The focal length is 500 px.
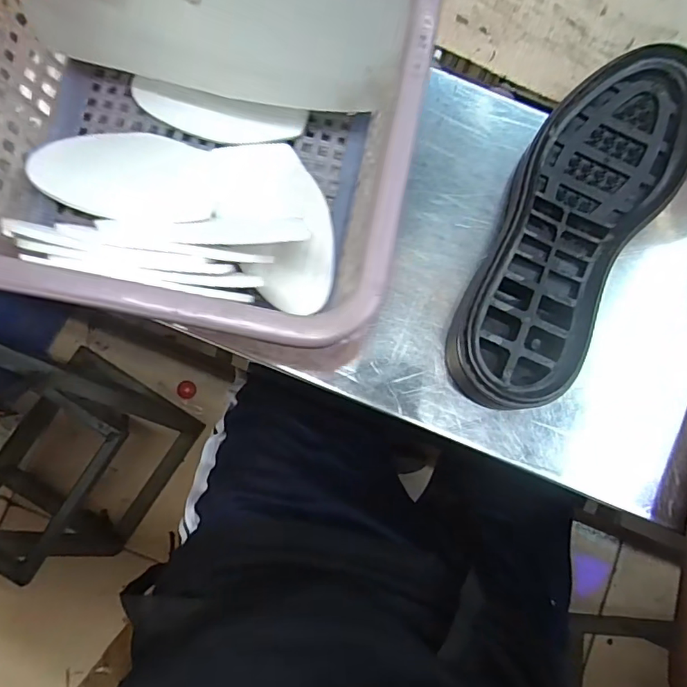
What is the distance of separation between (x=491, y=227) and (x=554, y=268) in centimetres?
5.0

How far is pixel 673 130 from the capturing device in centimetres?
32.1

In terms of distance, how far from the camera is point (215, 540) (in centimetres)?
36.6

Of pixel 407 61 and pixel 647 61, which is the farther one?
pixel 647 61

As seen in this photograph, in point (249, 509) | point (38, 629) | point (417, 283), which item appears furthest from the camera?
point (38, 629)

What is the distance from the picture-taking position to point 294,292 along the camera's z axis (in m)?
0.303

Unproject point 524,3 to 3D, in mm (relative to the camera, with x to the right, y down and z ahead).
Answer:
(136, -254, 380)

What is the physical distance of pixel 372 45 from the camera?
27.0cm

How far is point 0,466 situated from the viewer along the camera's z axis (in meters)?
1.005

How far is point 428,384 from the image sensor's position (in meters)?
0.308

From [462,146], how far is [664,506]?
260 mm

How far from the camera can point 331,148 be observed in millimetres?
328

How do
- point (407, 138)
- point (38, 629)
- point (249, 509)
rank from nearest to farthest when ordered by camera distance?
point (407, 138) → point (249, 509) → point (38, 629)

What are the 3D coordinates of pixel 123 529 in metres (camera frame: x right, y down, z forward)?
(-0.435, 0.369, 1.008)

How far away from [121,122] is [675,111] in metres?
0.353

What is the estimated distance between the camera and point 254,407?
462mm

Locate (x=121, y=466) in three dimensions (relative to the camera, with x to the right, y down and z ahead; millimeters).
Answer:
(-445, 248, 1027)

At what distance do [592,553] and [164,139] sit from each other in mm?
1118

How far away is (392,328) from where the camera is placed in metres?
0.314

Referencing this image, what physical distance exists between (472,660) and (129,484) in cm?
88.4

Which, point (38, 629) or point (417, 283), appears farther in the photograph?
point (38, 629)

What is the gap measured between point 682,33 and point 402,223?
10.85 inches

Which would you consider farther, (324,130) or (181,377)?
(181,377)
